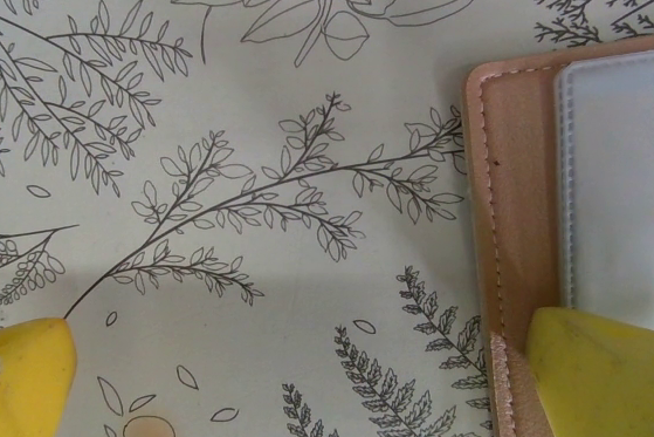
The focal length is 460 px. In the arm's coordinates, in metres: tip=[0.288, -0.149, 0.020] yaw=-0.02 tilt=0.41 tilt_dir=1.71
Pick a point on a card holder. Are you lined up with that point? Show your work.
Card holder: at (607, 97)
Going straight down, the gripper lands at: (301, 322)
Offset right in the picture ≈ 0.062 m
Offset up in the picture ≈ 0.047 m
Picture right, in the arm's axes = (cos(yaw), sin(yaw)) = (cos(-0.02), sin(-0.02)) = (1.000, -0.020)
Picture up, in the arm's axes = (-sin(yaw), cos(yaw)) = (0.020, 1.000)
Move = offset right · picture right + offset up · picture up = 0.062 · (1.000, -0.020) + 0.047 · (0.020, 1.000) = (0.063, 0.046) m
Target = tip + move = (0.288, -0.149) + (0.063, 0.046) = (0.351, -0.103) m
Distance to move = √(0.063² + 0.046²) = 0.078 m
Lined up (within 0.02 m)? 0.078 ≥ 0.02, so no
